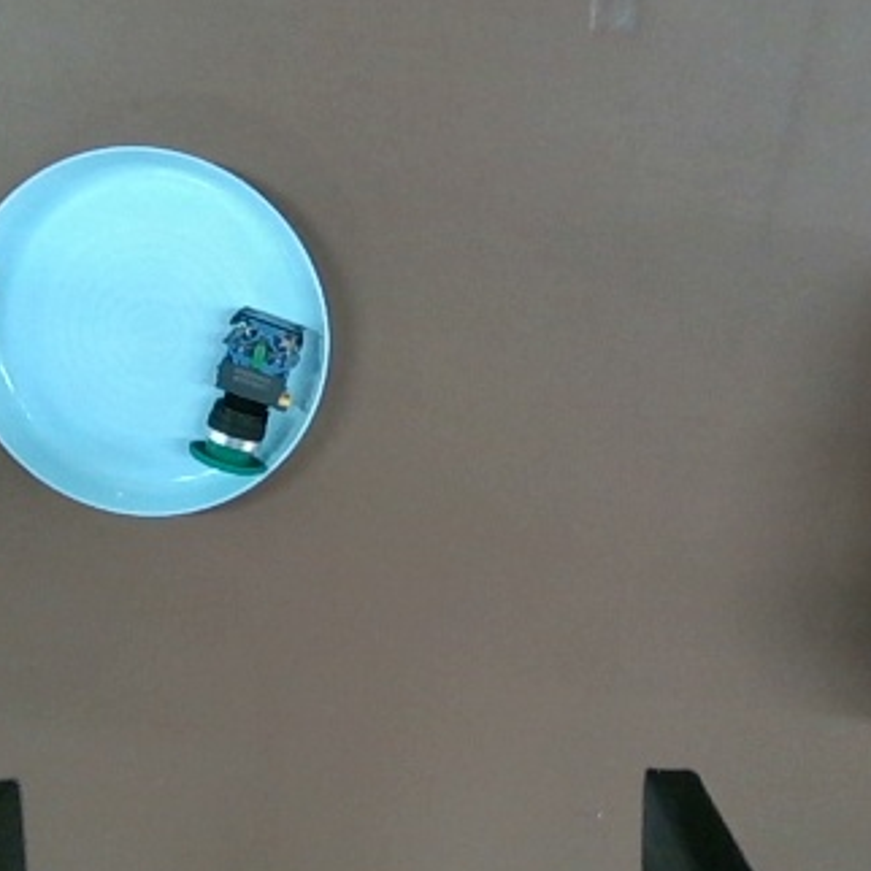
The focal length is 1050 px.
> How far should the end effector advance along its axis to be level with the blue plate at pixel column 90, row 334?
Around 0.369 metres.
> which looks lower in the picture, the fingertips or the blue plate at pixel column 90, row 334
The fingertips.
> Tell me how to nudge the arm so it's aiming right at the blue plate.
Left by 0.149 metres, then up by 0.061 metres.
